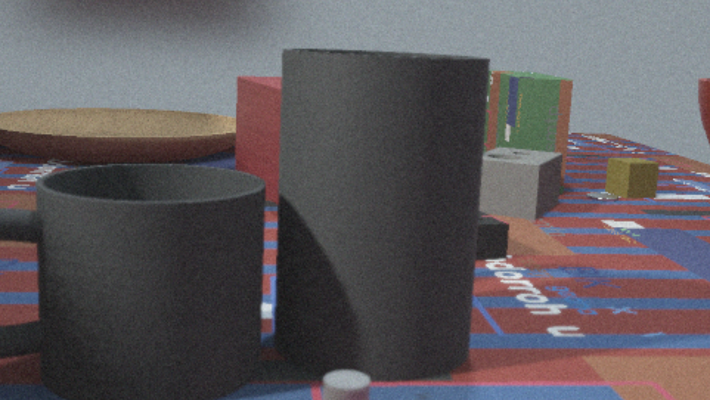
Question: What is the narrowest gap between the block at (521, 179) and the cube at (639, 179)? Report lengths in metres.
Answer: 0.065 m

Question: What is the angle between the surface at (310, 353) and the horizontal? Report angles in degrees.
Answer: 90 degrees

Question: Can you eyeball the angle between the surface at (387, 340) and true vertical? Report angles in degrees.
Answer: 0 degrees

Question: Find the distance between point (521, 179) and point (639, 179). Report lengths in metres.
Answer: 0.140 m

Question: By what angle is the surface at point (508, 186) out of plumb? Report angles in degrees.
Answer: 0 degrees

